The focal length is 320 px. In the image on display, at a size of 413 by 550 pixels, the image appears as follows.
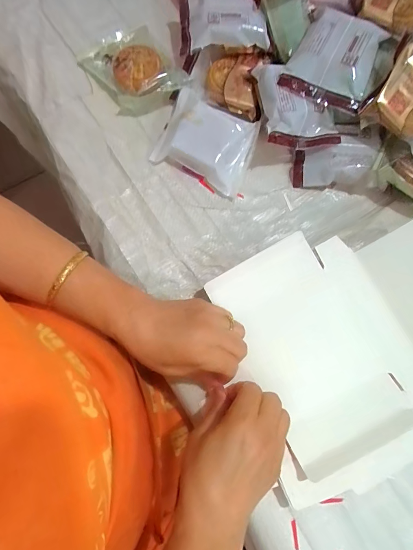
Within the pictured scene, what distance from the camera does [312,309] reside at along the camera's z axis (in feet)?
1.217

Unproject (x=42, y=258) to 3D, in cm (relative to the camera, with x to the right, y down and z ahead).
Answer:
(-15.2, -1.5, 30.0)

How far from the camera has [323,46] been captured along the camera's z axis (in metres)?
0.385

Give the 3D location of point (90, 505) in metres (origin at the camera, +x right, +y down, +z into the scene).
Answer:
(-0.070, 0.139, 0.193)

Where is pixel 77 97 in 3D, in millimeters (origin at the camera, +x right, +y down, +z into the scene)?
(-178, -246, 452)

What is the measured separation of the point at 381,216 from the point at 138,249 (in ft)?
1.041

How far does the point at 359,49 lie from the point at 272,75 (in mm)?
99

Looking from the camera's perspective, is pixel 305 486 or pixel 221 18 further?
pixel 221 18

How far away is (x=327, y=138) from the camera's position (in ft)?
1.357

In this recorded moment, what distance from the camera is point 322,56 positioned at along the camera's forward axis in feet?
1.263

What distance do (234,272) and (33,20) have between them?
500 millimetres

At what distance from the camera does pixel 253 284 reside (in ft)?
1.218

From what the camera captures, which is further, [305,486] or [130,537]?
[305,486]

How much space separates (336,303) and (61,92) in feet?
1.502

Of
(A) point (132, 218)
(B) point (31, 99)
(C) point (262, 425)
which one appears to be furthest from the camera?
(B) point (31, 99)

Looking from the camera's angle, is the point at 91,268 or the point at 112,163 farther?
the point at 112,163

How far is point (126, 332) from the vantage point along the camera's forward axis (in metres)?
0.315

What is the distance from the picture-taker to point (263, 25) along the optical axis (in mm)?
429

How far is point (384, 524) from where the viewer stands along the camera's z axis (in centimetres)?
34.9

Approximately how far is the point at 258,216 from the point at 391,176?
0.562ft

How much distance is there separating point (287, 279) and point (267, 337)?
0.232 ft

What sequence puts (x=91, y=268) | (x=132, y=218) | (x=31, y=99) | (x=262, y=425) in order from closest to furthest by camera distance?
(x=262, y=425) < (x=91, y=268) < (x=132, y=218) < (x=31, y=99)

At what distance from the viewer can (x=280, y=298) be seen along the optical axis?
373 mm
